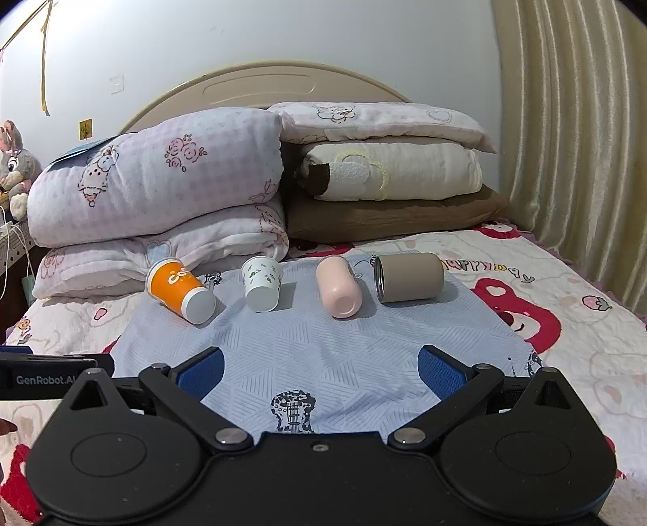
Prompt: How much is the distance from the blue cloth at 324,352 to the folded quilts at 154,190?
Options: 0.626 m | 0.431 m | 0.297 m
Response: 0.431 m

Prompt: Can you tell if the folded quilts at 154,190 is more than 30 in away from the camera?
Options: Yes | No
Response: No

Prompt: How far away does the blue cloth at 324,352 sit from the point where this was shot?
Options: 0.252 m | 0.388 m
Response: 0.388 m

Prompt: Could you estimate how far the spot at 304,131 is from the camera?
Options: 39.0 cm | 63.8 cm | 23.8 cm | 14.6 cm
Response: 63.8 cm

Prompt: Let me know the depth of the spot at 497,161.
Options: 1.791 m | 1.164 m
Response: 1.164 m

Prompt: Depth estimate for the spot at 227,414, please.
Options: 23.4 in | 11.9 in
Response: 11.9 in

